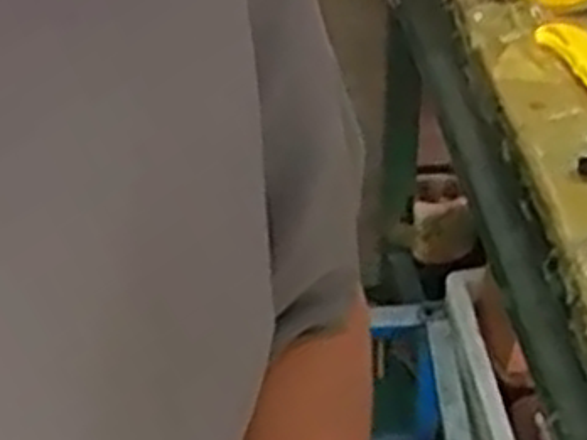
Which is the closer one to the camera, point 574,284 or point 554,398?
point 574,284

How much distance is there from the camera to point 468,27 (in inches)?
42.11

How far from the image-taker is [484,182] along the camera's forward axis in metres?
1.135

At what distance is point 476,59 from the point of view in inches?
41.41

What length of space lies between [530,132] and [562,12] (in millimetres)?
184

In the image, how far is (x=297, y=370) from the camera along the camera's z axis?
15.13 inches

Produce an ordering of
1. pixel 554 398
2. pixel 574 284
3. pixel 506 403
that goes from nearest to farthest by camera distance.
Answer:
pixel 574 284 → pixel 554 398 → pixel 506 403

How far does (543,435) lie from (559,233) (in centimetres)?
68.7

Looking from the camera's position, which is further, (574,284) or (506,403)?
(506,403)

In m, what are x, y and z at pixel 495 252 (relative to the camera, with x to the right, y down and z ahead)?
(0.193, 0.031, 1.090)

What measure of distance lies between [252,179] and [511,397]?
4.315ft

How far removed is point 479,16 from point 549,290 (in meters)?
0.259

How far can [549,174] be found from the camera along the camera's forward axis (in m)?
0.926

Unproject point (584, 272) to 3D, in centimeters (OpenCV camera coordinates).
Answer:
(22.1, 4.0, 86.2)

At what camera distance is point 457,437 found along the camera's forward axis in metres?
1.219

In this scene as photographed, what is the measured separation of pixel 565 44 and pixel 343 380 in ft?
2.274

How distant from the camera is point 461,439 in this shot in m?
1.218

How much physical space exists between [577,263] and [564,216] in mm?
48

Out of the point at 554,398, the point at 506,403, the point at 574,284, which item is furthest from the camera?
the point at 506,403

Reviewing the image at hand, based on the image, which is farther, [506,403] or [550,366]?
[506,403]

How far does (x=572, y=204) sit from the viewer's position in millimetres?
903

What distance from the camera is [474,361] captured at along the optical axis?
1.516 m

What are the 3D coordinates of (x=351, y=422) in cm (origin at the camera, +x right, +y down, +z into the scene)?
(2.0, 7.0, 38.9)
